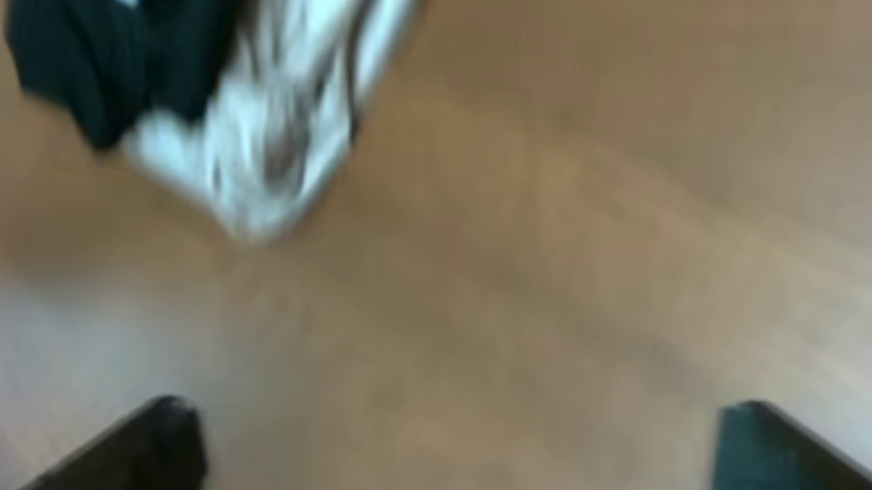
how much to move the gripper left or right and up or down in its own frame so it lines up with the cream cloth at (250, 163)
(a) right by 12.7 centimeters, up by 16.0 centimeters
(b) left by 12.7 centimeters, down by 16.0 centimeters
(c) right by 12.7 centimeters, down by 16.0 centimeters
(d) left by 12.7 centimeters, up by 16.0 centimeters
(b) left by 12.7 centimeters, down by 16.0 centimeters
